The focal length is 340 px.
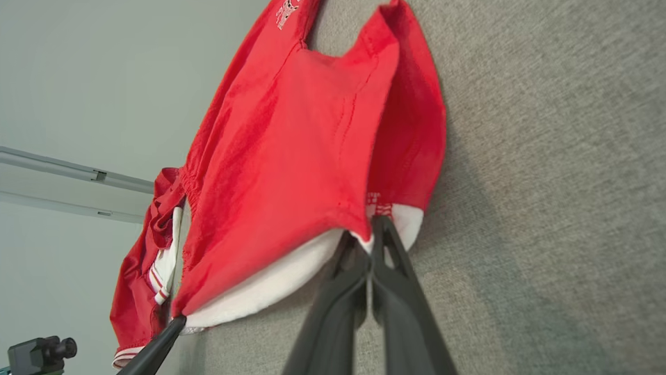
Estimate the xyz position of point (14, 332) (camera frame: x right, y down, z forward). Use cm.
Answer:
(-66.5, 30.2, 72.2)

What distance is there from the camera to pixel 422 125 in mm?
129

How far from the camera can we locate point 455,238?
119 mm

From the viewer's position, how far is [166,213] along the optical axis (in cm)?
44.8

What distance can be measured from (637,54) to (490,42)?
0.047 meters

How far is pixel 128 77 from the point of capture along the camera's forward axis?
0.710 meters

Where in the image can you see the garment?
[302,152]

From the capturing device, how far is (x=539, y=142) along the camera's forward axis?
0.102m

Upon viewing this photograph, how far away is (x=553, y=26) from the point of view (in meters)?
0.104

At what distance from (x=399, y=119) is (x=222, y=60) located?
2.138 feet

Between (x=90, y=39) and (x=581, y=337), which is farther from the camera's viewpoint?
(x=90, y=39)

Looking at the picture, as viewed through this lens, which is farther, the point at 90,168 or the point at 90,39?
the point at 90,168

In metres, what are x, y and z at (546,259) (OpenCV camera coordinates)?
(0.063, 0.021, 0.096)

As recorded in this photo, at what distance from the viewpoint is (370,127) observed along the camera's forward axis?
121 mm

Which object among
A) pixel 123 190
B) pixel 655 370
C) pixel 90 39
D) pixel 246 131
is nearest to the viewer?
pixel 655 370

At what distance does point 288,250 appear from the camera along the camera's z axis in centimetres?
16.8

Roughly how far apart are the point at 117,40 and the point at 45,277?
1.822ft

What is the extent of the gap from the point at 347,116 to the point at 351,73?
1.21 inches
